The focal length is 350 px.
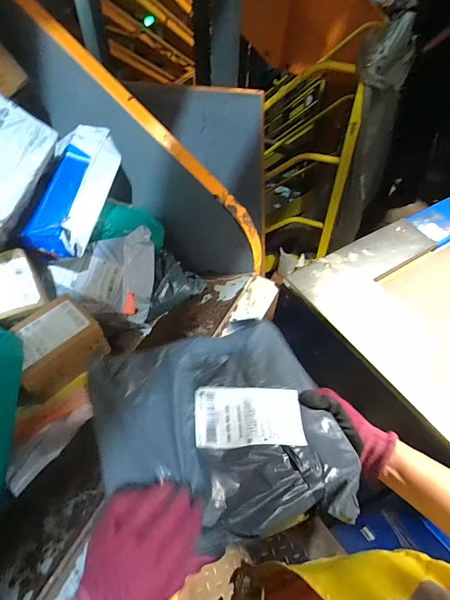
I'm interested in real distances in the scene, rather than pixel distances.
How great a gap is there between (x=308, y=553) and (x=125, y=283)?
1.091 m

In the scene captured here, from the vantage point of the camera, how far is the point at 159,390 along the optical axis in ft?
1.402

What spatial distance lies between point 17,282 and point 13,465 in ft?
1.009

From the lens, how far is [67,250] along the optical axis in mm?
571

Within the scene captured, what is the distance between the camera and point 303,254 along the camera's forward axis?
1.817m

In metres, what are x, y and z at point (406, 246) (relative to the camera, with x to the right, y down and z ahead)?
(0.440, -0.130, 0.853)

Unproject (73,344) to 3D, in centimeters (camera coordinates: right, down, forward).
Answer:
(-24.2, 7.1, 56.2)

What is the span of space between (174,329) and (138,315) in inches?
5.07

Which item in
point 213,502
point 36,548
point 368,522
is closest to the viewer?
point 213,502

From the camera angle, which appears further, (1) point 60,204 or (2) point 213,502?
(1) point 60,204

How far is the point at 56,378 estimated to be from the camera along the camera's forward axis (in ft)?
1.881

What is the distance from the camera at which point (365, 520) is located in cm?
82.1

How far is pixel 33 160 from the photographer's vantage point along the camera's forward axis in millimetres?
535

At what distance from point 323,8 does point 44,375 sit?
215.0 centimetres

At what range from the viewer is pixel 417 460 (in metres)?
0.425

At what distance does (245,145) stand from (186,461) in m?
1.259

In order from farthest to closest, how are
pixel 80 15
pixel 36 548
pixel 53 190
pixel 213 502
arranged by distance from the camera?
pixel 80 15, pixel 53 190, pixel 36 548, pixel 213 502

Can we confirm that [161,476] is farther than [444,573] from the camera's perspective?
Yes

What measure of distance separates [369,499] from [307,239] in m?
1.370

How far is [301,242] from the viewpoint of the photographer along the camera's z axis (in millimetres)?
1982

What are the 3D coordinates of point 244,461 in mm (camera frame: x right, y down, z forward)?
(21, 177, 384)

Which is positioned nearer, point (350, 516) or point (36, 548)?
point (350, 516)

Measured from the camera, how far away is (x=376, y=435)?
1.448 feet
